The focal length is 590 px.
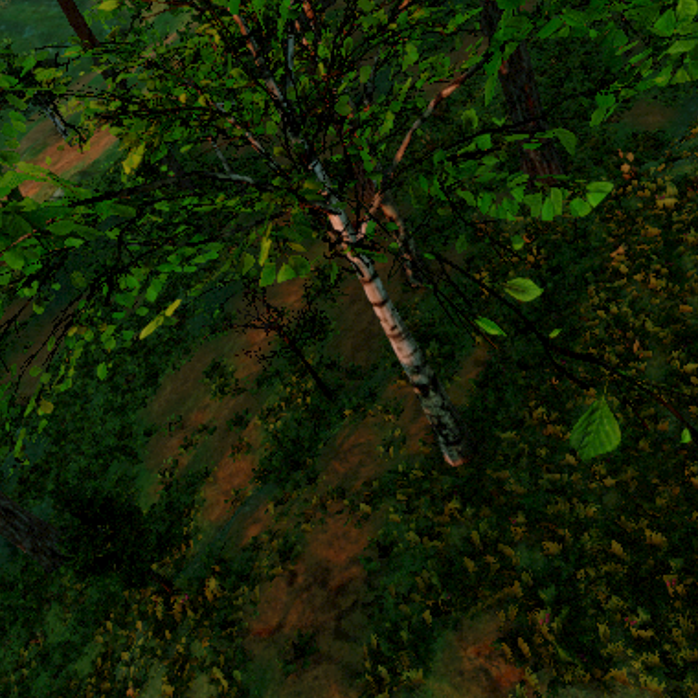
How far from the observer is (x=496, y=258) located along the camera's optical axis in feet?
49.4

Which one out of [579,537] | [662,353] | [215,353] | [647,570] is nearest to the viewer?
[647,570]

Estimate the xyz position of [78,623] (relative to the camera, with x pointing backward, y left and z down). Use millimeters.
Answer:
(-15841, 6686, 6750)

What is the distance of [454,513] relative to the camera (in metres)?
10.5

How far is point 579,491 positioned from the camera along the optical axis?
9529 mm

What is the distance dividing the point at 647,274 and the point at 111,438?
646 inches

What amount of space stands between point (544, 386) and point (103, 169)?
1310 inches

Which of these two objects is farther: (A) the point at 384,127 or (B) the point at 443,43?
(B) the point at 443,43

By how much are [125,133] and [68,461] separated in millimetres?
12623

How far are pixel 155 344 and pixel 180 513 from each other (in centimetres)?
745

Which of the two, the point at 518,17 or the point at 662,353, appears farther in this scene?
the point at 662,353

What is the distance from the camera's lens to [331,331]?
57.0 feet

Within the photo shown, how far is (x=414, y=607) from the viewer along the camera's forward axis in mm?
9891

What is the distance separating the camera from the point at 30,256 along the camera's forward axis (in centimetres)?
655

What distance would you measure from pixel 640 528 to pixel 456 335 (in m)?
6.59

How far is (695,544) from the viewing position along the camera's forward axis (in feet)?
25.9

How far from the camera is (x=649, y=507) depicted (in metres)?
8.55

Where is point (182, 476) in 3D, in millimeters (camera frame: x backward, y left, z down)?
(-16982, 4526, 3435)

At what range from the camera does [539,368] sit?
1190 centimetres

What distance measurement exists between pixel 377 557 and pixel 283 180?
683 cm

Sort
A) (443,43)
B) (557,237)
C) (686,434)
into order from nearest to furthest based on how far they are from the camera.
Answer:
(686,434), (557,237), (443,43)

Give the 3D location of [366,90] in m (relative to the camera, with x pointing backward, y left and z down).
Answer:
(-13.09, -0.43, -5.99)

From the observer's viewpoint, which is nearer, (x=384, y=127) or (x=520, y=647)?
(x=520, y=647)
